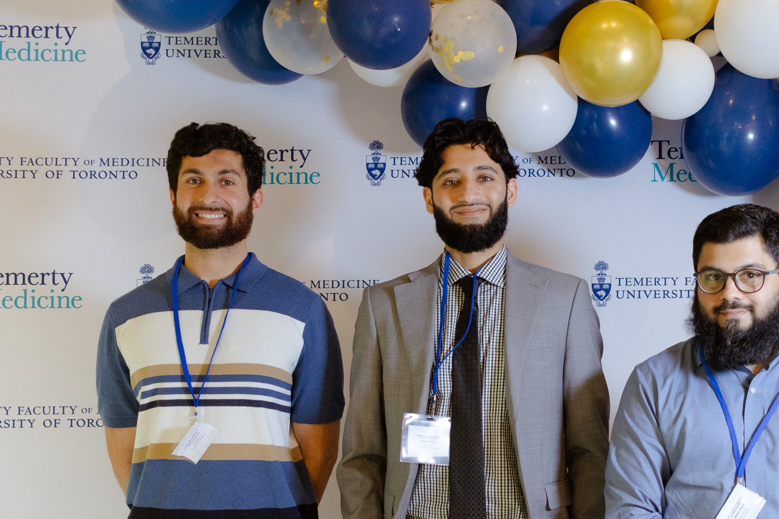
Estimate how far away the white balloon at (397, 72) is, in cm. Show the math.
Opposite edges: (351, 67), (428, 50)
True span: about 27.0 cm
Span in the image = sqrt((428 - 351)^2 + (67 - 50)^2) = 79 px
Focal length: about 740 px
Distance from the camera = focal length * true span / span in the image = 740 * 27.0 / 79 = 252.9 cm
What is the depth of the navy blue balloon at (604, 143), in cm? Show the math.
Opposite edges: (557, 144), (650, 144)
True span: about 30.7 cm
Span in the image = 650 - 557 = 93 px
Distance from the camera = focal length * true span / span in the image = 740 * 30.7 / 93 = 244.3 cm
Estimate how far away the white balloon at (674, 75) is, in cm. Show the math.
Opposite edges: (693, 43), (662, 118)
True span: about 25.9 cm
Span in the image = sqrt((693 - 662)^2 + (118 - 43)^2) = 81 px
Distance from the camera = focal length * true span / span in the image = 740 * 25.9 / 81 = 236.6 cm
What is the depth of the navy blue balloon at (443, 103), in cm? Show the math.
Opposite edges: (401, 102), (486, 102)
True span: about 27.8 cm
Span in the image = 486 - 401 = 85 px
Distance from the camera = focal length * true span / span in the image = 740 * 27.8 / 85 = 242.0 cm
